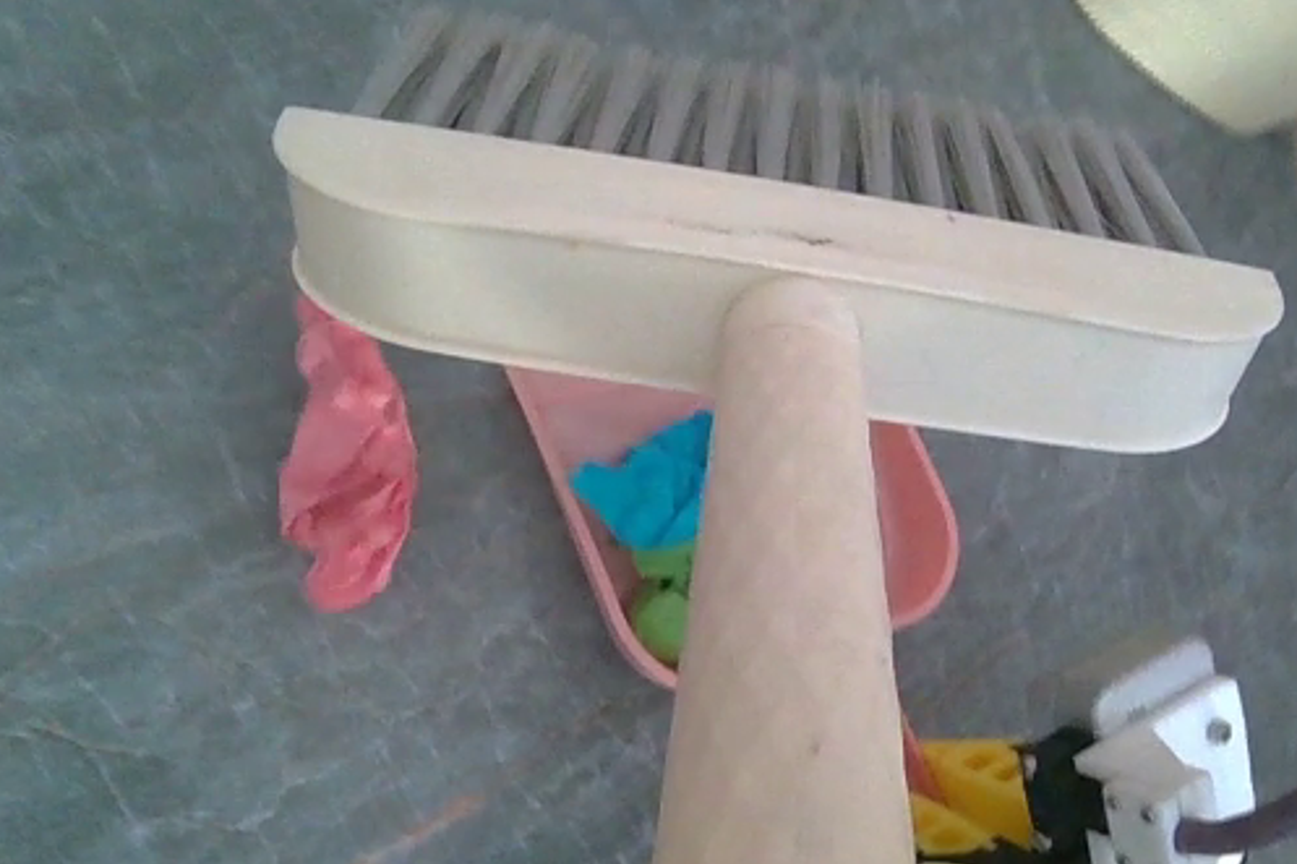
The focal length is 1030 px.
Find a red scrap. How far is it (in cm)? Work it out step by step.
Position in the image: (348, 460)
Edges: (288, 454), (416, 454)
Span in pixels = 416 - 288 = 128 px
True span ≈ 3.4 cm
Depth = focal length × true span / span in pixels = 1030 × 3.4 / 128 = 27.4 cm
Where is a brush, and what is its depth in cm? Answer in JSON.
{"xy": [765, 277], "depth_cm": 14.3}
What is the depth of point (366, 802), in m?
0.295
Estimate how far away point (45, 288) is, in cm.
26.5
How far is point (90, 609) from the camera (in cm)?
26.3
